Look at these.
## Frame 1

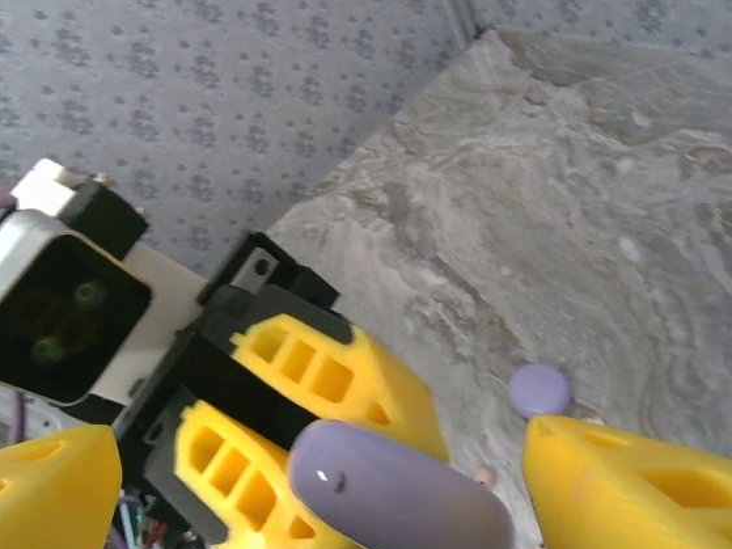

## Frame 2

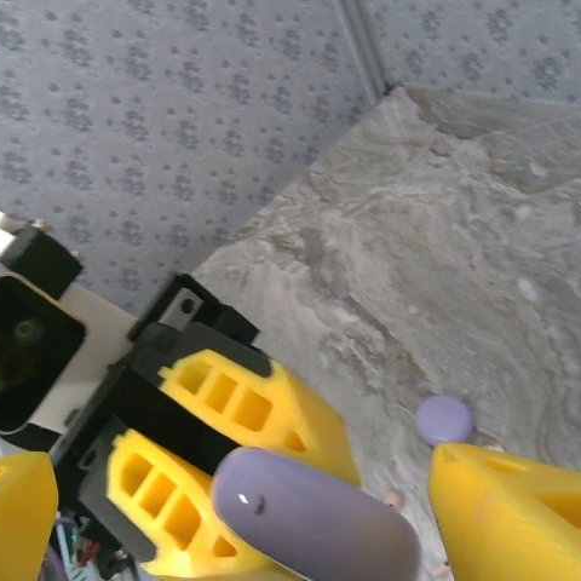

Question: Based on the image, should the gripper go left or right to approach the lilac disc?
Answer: right

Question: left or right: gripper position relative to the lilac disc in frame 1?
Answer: left

